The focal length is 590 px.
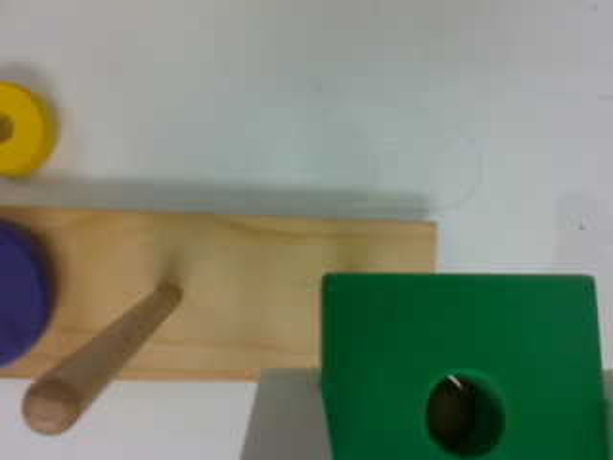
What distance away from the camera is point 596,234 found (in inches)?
13.10

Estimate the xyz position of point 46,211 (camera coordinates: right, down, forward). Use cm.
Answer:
(-13.1, -0.9, 29.7)

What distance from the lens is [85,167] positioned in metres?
0.318

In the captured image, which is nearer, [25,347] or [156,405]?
[25,347]

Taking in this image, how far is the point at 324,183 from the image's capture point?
32.4cm

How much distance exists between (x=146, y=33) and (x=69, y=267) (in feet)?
0.426

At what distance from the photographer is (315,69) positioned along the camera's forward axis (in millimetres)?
323

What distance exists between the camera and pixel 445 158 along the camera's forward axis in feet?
1.075

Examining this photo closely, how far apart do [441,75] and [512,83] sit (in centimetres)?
4.0

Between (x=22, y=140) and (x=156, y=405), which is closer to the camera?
(x=22, y=140)

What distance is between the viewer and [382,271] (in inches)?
11.91

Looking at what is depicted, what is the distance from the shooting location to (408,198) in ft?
1.073

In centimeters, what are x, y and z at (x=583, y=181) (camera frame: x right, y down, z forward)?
(15.4, -2.7, 33.2)

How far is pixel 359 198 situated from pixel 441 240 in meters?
0.052

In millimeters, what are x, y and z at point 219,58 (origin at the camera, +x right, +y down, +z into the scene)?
(-48, -92, 320)

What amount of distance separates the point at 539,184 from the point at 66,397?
0.276 m

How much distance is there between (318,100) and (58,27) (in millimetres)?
144

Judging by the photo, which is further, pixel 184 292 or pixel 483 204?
pixel 483 204

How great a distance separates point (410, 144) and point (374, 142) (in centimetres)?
2.0

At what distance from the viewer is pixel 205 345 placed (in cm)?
30.4

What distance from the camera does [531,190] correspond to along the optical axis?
13.01 inches
